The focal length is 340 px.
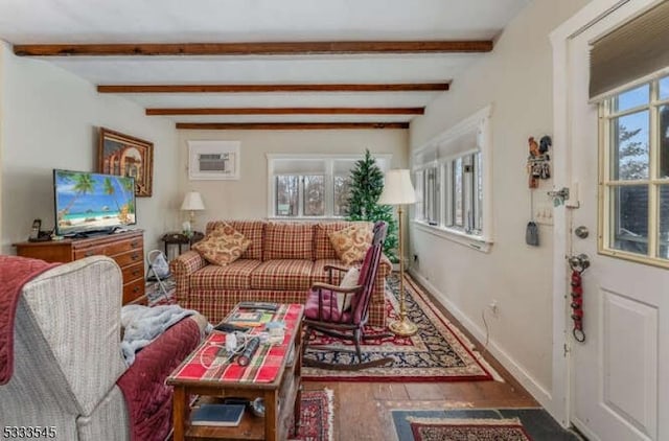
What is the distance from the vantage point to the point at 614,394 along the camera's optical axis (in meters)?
1.59

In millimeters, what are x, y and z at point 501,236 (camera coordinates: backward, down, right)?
(-2578, 123, 1261)

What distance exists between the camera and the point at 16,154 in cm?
292

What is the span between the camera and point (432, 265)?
439 centimetres

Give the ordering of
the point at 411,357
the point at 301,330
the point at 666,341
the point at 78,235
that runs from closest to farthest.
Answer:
the point at 666,341 → the point at 301,330 → the point at 411,357 → the point at 78,235

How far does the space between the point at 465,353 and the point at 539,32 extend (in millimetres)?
2301

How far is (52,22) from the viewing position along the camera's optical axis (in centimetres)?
250

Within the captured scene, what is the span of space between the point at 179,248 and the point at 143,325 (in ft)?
13.9

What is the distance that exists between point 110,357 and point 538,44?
270cm

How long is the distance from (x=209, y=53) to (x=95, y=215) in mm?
1990

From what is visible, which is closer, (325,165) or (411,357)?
(411,357)

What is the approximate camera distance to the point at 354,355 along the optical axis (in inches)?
105

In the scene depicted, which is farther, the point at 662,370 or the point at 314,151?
the point at 314,151

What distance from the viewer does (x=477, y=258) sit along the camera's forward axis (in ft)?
9.86

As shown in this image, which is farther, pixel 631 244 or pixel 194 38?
pixel 194 38

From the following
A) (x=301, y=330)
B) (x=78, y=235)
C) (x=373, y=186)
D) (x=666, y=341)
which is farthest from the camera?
(x=373, y=186)

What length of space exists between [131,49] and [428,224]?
3.75m

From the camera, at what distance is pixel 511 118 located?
7.89 ft

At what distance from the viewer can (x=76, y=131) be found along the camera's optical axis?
361 centimetres

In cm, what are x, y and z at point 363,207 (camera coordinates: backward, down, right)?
(-539, -21, 45)

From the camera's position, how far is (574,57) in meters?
1.77

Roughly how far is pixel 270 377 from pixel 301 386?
98 cm

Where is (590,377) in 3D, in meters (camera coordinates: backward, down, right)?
(-1.73, 0.80, 1.30)
